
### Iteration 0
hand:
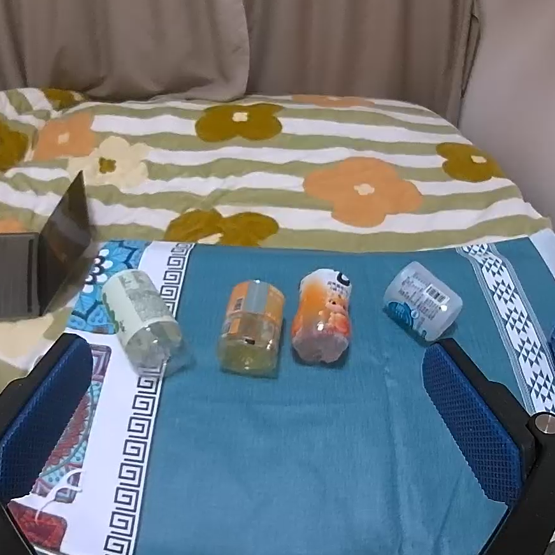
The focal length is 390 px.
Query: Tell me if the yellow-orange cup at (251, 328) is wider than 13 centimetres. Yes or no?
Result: No.

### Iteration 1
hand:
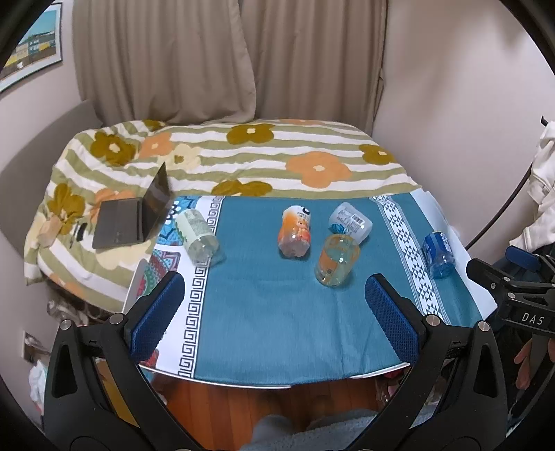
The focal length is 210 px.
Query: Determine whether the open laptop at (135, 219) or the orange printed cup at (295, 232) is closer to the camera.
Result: The orange printed cup.
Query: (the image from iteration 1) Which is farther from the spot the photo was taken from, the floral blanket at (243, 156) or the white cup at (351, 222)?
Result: The floral blanket.
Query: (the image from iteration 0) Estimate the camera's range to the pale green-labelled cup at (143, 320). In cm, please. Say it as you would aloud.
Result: Thirty-five centimetres.
